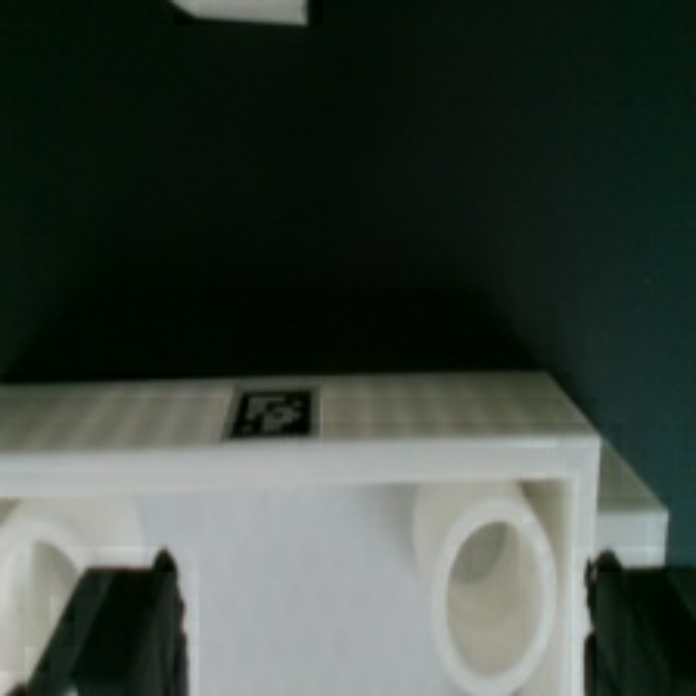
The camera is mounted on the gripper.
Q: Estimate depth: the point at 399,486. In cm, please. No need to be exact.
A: Approximately 15 cm
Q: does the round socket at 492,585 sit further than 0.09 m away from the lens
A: Yep
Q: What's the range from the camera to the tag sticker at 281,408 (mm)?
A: Approximately 134 mm
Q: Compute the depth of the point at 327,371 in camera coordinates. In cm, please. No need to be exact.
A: Approximately 15 cm
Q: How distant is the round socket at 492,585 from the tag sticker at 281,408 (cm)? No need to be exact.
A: Approximately 7 cm
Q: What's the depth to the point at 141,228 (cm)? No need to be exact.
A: Approximately 14 cm
